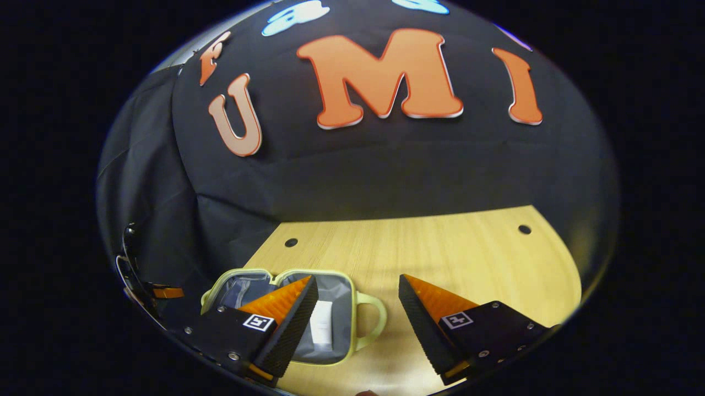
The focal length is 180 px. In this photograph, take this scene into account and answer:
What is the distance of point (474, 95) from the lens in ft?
0.89

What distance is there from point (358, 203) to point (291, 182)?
0.23m

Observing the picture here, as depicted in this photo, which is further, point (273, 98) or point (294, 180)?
point (294, 180)

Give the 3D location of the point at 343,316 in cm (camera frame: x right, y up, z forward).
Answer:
(-2.1, -27.2, 30.0)

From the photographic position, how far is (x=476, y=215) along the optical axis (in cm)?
50.8

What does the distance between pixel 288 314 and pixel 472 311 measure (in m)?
0.11

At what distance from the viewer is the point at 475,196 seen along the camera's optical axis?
1.553 ft

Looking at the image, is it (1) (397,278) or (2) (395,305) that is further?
(1) (397,278)

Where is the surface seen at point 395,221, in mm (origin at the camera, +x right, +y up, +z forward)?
(144, -74, 594)

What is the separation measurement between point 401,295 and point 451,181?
0.43 meters

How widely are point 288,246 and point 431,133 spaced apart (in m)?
0.61

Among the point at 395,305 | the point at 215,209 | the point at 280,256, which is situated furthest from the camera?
the point at 215,209

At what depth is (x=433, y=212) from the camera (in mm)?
552

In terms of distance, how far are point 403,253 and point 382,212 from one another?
18.0 centimetres

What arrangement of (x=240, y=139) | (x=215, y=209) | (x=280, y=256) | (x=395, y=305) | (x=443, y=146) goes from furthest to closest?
(x=215, y=209)
(x=280, y=256)
(x=240, y=139)
(x=443, y=146)
(x=395, y=305)

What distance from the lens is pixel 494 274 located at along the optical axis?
0.999 ft

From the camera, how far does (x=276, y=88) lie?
0.34 meters

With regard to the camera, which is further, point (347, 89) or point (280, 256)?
point (280, 256)

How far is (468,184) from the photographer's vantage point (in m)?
0.45

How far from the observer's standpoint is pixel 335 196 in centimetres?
56.0

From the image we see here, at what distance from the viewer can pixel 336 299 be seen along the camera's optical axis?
349mm

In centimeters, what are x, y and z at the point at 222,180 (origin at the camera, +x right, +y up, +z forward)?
(-53.4, 10.4, 56.6)

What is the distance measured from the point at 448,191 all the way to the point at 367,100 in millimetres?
371
